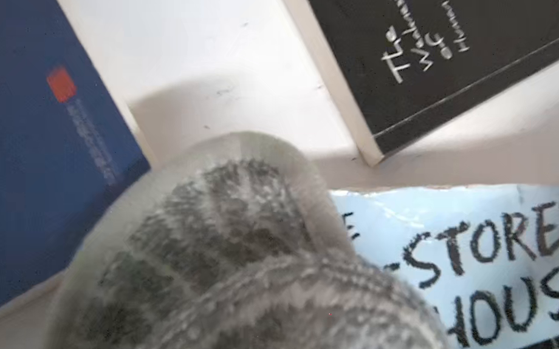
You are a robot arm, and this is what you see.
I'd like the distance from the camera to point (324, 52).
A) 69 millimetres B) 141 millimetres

B) 141 millimetres

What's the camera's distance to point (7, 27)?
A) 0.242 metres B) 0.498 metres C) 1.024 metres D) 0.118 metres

D) 0.118 metres

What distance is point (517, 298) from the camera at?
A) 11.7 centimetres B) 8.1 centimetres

A) 11.7 centimetres

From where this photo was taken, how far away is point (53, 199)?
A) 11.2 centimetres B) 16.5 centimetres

A) 11.2 centimetres

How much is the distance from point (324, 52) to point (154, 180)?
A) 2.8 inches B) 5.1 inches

A) 2.8 inches

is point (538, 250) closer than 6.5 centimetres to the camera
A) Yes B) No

B) No

